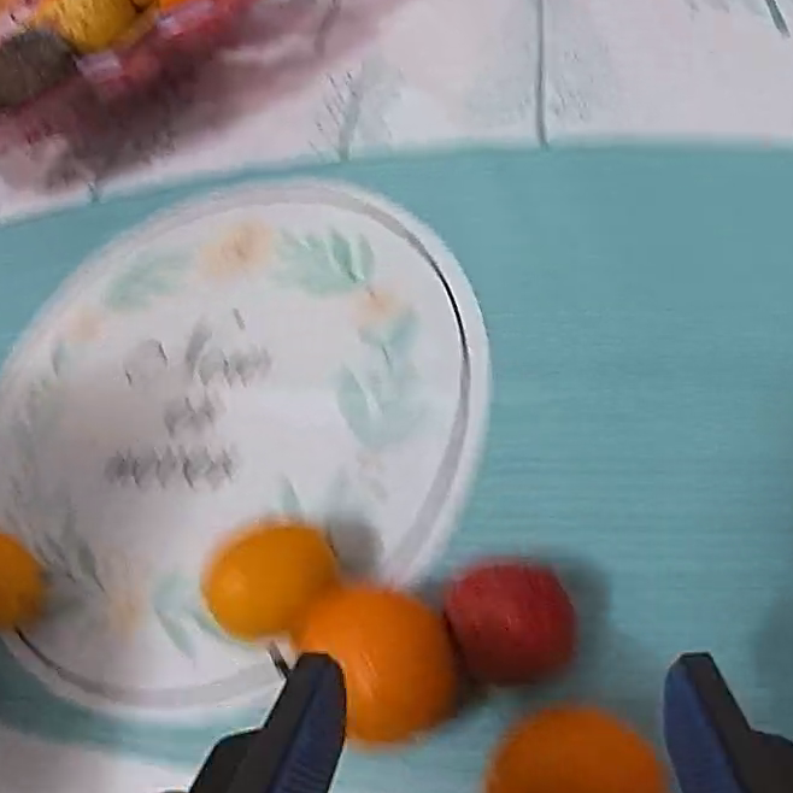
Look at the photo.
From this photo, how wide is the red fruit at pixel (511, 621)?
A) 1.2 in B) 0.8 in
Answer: A
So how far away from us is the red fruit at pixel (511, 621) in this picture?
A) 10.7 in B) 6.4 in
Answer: B
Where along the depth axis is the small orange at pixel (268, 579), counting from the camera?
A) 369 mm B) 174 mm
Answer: B
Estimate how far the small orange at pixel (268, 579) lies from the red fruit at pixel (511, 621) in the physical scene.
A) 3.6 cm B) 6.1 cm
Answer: B
